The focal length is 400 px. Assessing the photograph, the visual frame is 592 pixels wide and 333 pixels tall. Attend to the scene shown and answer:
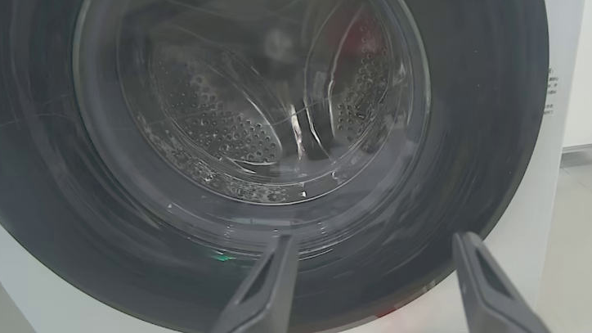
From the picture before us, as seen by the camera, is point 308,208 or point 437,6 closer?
point 437,6

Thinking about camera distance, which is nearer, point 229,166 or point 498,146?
point 498,146

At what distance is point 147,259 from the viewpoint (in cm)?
40.1

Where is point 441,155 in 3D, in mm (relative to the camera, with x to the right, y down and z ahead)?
(135, -10, 356)

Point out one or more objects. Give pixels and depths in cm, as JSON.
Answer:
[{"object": "drum", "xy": [213, 124], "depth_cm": 43.7}]

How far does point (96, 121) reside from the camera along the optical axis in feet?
1.235

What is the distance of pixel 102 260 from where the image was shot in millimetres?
391

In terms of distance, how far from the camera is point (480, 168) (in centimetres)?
34.1

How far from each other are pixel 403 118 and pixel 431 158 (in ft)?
0.156

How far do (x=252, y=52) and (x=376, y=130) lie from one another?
14.3cm

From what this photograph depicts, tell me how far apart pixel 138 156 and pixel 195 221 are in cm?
8.2

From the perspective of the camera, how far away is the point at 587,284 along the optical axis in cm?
67.2

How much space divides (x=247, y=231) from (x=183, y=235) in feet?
0.201

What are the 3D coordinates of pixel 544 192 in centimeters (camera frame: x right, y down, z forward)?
(26.3, 2.8, 38.9)

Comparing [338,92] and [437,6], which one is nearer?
[437,6]

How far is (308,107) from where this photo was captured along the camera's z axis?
1.397ft

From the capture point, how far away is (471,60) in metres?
0.308

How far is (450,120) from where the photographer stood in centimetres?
34.2
